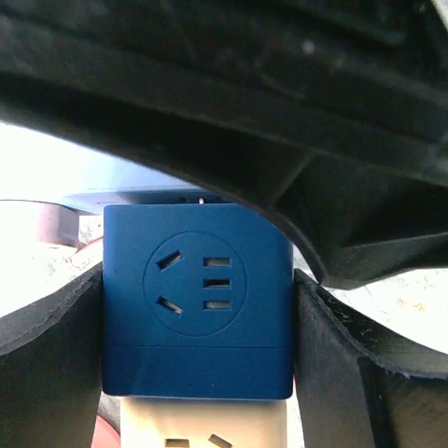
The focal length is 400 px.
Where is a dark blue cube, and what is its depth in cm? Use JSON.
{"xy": [198, 313], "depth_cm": 11.9}
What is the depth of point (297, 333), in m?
0.126
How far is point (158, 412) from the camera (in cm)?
12.3
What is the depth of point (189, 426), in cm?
12.2
